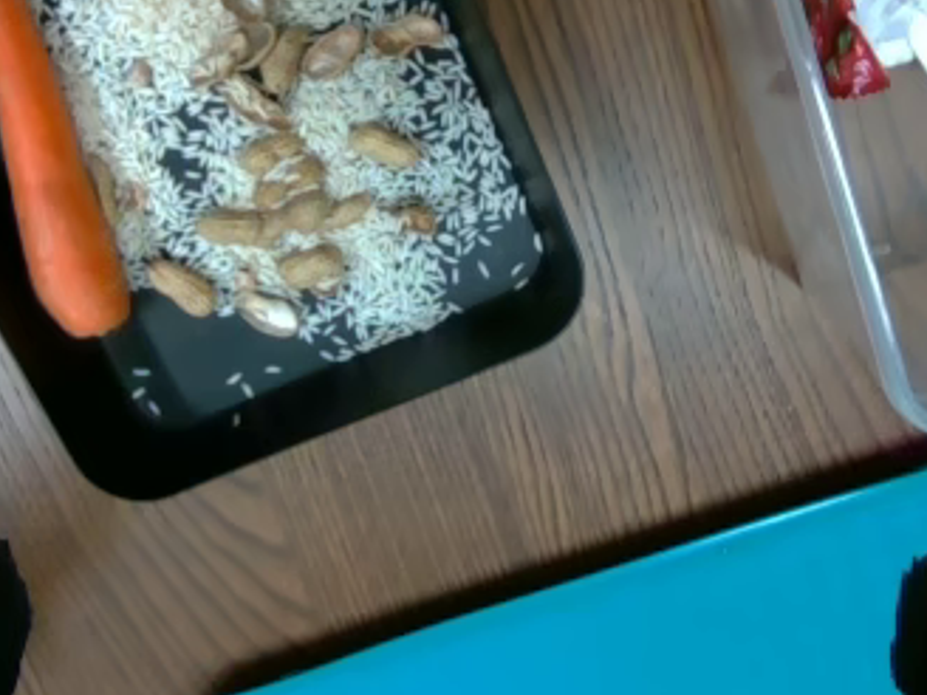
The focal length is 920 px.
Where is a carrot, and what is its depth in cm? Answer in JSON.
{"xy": [69, 244], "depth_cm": 30.8}
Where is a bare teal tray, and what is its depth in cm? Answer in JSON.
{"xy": [696, 659], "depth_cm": 38.4}
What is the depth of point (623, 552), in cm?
37.3
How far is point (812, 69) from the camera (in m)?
0.23
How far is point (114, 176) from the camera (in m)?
0.32
